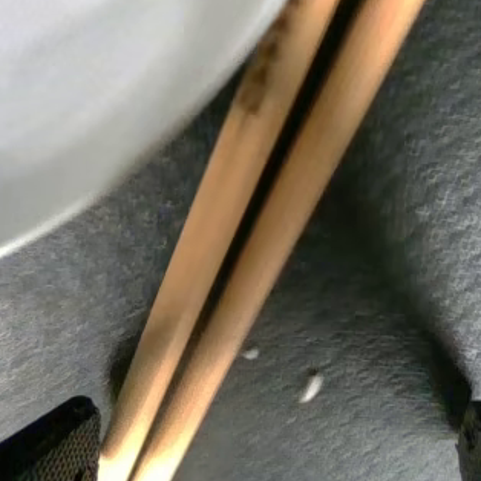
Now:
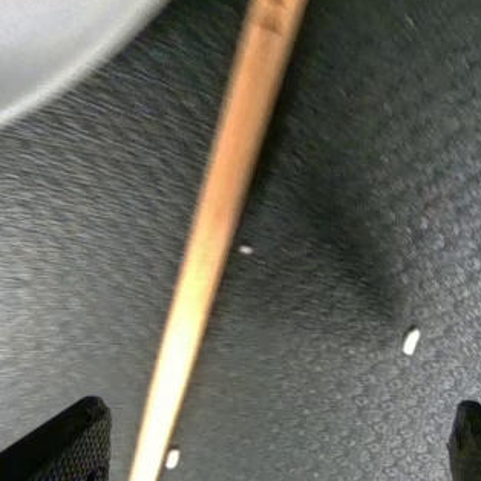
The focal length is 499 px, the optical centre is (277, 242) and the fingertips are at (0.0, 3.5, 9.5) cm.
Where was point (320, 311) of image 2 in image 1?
[351, 395]
